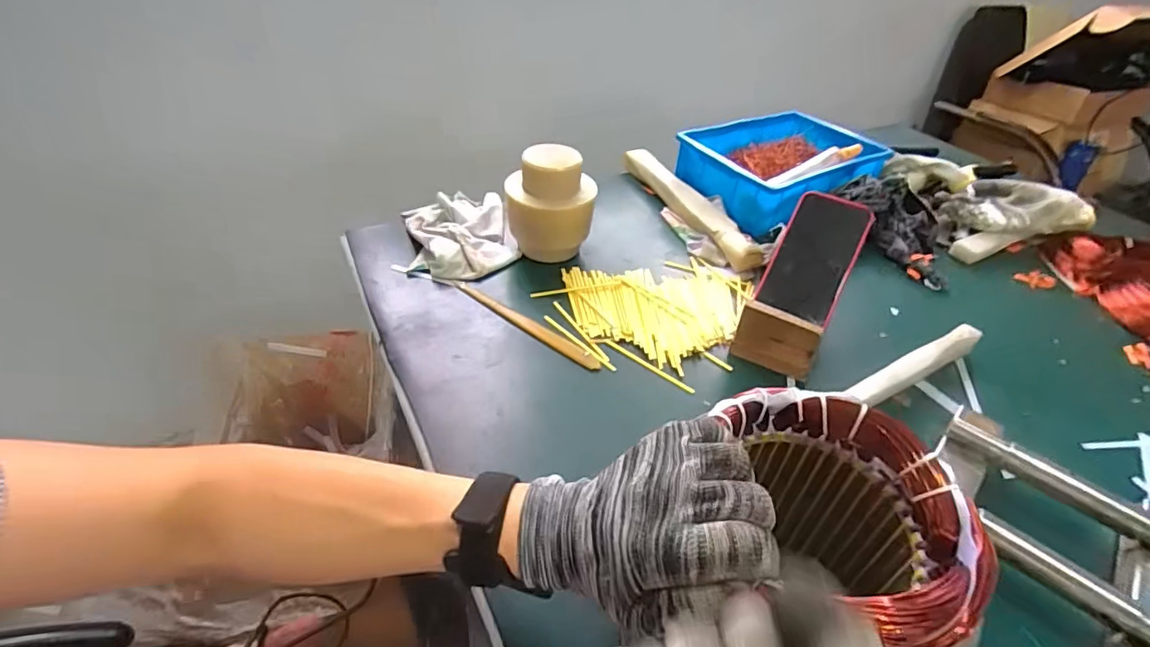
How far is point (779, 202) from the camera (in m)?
0.801
